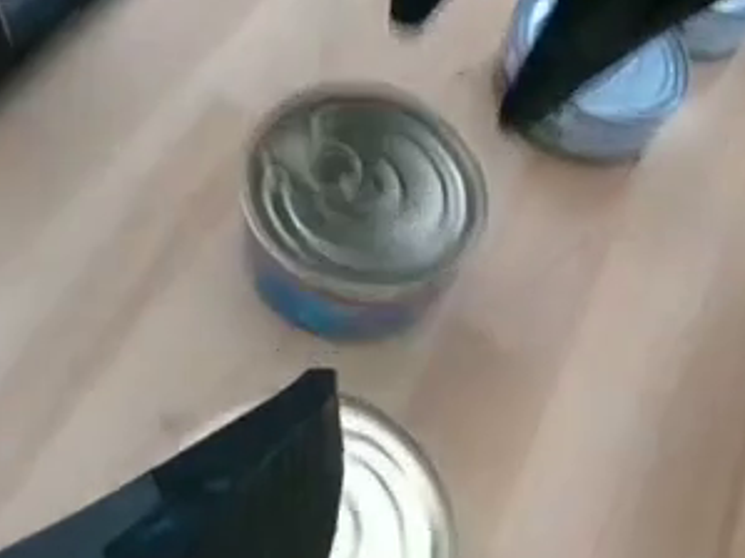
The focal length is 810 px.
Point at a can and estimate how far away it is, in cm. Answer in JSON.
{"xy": [365, 203], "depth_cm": 27.0}
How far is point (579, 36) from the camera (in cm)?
19.6
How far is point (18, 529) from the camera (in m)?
0.233
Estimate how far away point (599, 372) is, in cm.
31.2
